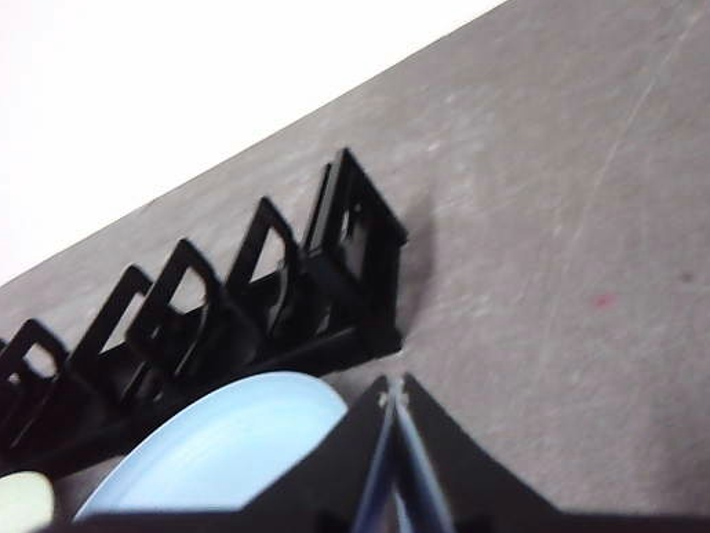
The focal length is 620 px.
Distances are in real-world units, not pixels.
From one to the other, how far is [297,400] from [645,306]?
17.9 centimetres

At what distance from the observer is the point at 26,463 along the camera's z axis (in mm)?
465

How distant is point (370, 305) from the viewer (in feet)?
1.130

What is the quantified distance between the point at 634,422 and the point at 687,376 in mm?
27

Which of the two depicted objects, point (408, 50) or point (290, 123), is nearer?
point (408, 50)

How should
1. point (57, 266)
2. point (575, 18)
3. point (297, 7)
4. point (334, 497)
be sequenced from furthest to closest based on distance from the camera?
point (57, 266), point (297, 7), point (575, 18), point (334, 497)

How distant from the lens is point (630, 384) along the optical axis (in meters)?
0.248

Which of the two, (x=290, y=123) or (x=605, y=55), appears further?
(x=290, y=123)

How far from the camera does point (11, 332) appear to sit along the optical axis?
81.7cm

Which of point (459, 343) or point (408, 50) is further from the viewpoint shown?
point (408, 50)

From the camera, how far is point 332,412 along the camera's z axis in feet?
0.991

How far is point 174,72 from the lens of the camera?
0.809 meters

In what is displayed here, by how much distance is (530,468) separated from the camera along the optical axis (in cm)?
24.7

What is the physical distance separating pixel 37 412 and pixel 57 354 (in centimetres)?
4.9

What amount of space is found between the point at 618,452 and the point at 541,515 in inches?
7.71

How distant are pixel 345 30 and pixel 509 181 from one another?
42.2 cm

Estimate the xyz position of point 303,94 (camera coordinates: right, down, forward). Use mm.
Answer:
(-65, -222, 809)

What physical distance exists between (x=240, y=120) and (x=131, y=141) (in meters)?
0.160

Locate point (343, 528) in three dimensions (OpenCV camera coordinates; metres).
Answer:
(-0.001, 0.030, 0.071)

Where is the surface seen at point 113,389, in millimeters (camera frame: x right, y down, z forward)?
(-159, 82, 425)

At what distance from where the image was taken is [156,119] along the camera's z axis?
85.4cm

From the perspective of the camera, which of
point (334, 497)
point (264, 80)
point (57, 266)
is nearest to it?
point (334, 497)

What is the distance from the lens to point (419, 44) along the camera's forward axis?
0.754 metres
